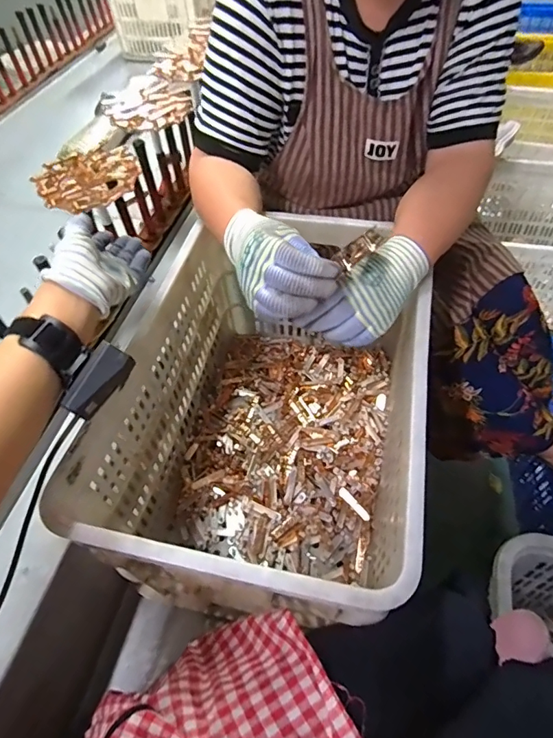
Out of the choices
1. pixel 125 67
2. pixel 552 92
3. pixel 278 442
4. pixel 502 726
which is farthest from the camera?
pixel 552 92

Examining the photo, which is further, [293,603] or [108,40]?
[108,40]

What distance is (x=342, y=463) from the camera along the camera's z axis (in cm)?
68.1

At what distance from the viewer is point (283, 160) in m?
0.71

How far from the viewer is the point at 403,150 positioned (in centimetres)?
69.3

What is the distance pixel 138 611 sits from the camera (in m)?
0.61

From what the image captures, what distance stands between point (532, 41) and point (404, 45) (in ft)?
6.59

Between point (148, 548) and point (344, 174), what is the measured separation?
61.6cm

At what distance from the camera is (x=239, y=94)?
64.7 centimetres

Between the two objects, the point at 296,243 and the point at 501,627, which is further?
the point at 501,627

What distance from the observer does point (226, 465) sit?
2.311 feet

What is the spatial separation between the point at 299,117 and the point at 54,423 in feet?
1.80

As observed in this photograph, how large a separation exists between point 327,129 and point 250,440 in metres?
0.49

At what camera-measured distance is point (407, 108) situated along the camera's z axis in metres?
0.64

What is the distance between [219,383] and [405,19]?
60.0 centimetres

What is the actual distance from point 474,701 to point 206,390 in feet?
1.88

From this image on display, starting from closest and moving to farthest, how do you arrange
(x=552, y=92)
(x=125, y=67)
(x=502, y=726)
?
(x=502, y=726) → (x=125, y=67) → (x=552, y=92)

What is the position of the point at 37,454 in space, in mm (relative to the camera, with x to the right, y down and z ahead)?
(-300, 108, 555)

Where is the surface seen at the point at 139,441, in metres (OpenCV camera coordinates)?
(-0.174, 0.093, 0.561)

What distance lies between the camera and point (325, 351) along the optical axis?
82.5cm

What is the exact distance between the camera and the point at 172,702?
421 millimetres

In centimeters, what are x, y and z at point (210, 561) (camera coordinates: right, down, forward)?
(-5.6, 16.6, 37.7)
